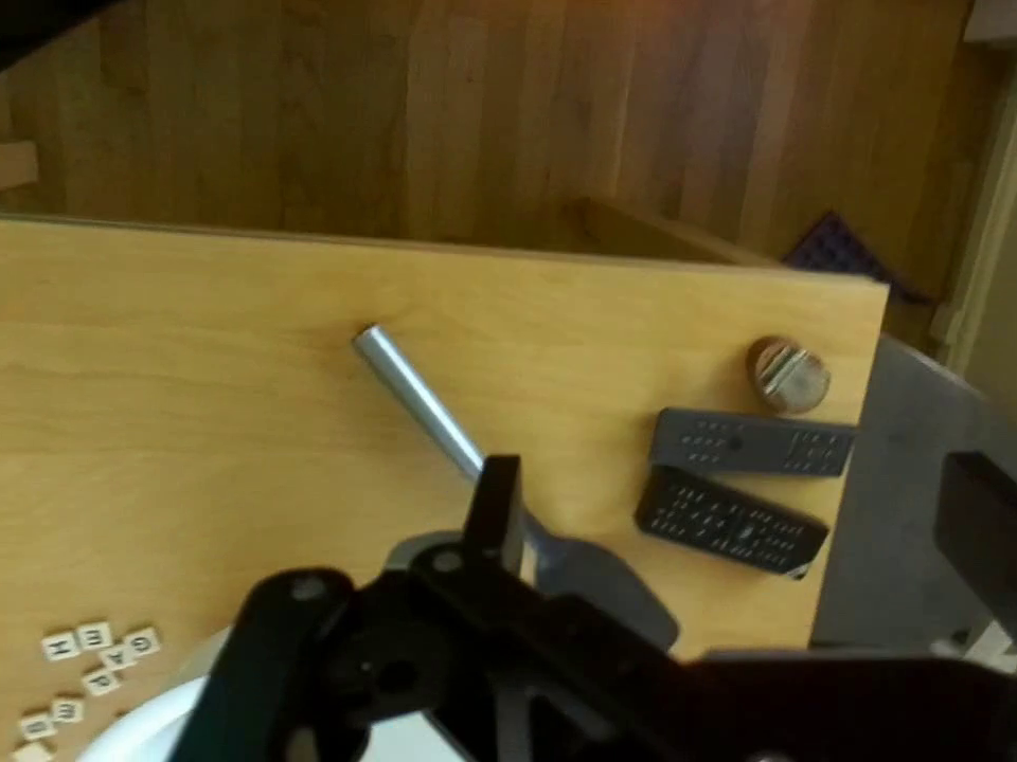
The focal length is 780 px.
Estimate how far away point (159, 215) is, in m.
1.177
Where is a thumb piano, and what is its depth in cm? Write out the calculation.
Pixel: (789, 375)
Edges: (754, 342), (817, 405)
Apparent size = sqrt((817 - 754)**2 + (405 - 342)**2) = 89 px
Actual size ~ 6.5 cm
Distance = focal length * actual size / apparent size = 780 * 6.5 / 89 = 57.0 cm
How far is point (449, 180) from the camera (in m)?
1.251
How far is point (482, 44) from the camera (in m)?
1.199
